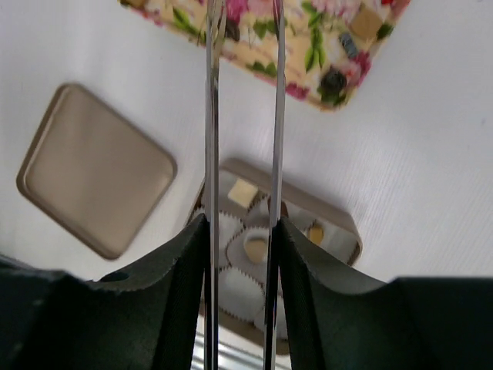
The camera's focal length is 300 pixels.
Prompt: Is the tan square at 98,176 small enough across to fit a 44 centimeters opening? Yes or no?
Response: yes

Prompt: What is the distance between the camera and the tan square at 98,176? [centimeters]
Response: approximately 40.9 centimeters

